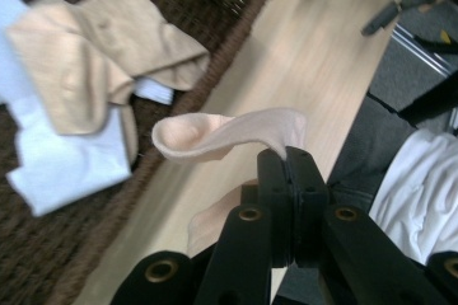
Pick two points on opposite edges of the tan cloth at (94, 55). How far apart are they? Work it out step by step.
True span: about 12.1 cm
Edge pixels: (35, 82), (166, 23)
Span in the image = sqrt((166 - 35)^2 + (82 - 23)^2) = 144 px
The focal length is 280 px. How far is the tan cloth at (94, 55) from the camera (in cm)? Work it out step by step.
Depth = focal length * true span / span in the image = 280 * 12.1 / 144 = 23.5 cm
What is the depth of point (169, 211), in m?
0.275
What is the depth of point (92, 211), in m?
0.248
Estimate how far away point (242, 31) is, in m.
0.197
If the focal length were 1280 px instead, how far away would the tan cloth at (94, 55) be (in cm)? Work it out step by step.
Depth = focal length * true span / span in the image = 1280 * 12.1 / 144 = 107.6 cm
